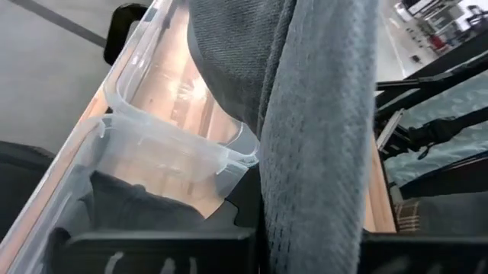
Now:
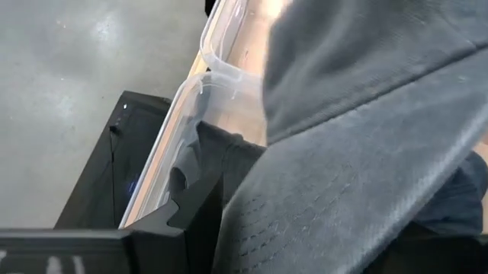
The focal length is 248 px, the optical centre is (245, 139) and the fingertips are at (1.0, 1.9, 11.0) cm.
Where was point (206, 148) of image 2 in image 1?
[100, 202]
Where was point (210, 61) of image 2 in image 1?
[114, 101]
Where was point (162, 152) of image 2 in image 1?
[41, 208]
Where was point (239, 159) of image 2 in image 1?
[140, 214]
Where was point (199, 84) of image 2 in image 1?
[101, 125]
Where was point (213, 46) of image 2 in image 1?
[119, 87]
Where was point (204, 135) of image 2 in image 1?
[99, 187]
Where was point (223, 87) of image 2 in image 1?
[126, 131]
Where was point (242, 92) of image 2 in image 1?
[150, 137]
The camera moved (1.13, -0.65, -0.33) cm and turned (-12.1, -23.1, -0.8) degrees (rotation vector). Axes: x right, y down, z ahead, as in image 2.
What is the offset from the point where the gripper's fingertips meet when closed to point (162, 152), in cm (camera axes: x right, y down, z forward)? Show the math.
In image 1: (41, 208)
Lens distortion: small, but there's too little parallax to triangulate reliably
Estimated depth: about 21.7 cm
Right of the camera = (x - centre x) * depth / focal length = (162 - 245) * 21.7 / 248 = -7.3 cm
Down from the camera = (y - centre y) * depth / focal length = (152 - 139) * 21.7 / 248 = 1.1 cm
From the fingertips = (right, down, depth) - fingertips = (-7.3, 1.1, 21.7) - (1.0, 1.9, 11.0) = (-8.3, -0.8, 10.7) cm
Is that point where the fingertips would close? no
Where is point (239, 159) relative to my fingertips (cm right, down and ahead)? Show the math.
In image 1: (140, 214)
Lens distortion: small
With the camera's turn undone = (140, 214) rotated by (12.1, 23.1, 0.8) degrees = (247, 155)
Disparity in x = 247 - 239 = 8 px, too small to triangulate
Estimated depth: about 35.2 cm
Right of the camera = (x - centre x) * depth / focal length = (239 - 245) * 35.2 / 248 = -0.9 cm
Down from the camera = (y - centre y) * depth / focal length = (159 - 139) * 35.2 / 248 = 2.8 cm
From the fingertips = (right, down, depth) - fingertips = (-0.9, 2.8, 35.2) - (1.0, 1.9, 11.0) = (-1.9, 0.9, 24.2) cm
Is that point where the fingertips would close? no
